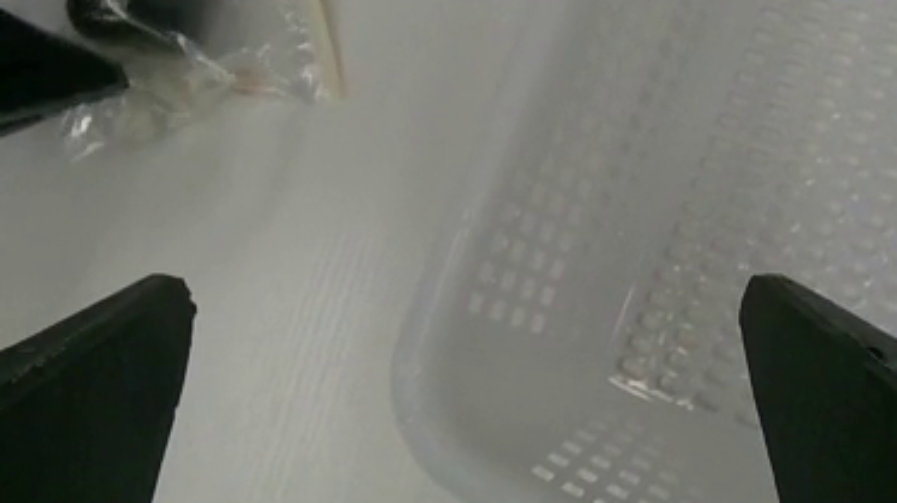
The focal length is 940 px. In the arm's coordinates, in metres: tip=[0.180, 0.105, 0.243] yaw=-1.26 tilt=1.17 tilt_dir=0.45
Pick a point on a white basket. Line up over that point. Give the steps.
White basket: at (888, 34)
Spot straight below the gripper: (664, 372)
Gap right in the picture ≈ 0.094 m
Gap up in the picture ≈ 0.127 m
Picture right, in the arm's axes = (cos(yaw), sin(yaw)) = (cos(-1.26), sin(-1.26)) = (0.306, -0.952)
Picture up, in the arm's axes = (-sin(yaw), cos(yaw)) = (0.952, 0.306)
Move = gap right * picture right + gap up * picture up = 0.094 * (0.306, -0.952) + 0.127 * (0.952, 0.306) = (0.150, -0.051) m
Target = tip + move = (0.180, 0.105) + (0.150, -0.051) = (0.330, 0.054) m
Distance to move = sqrt(0.150^2 + (-0.051)^2) = 0.158 m
Lined up before moving (within 0.02 m)? 0.158 >= 0.02, so no
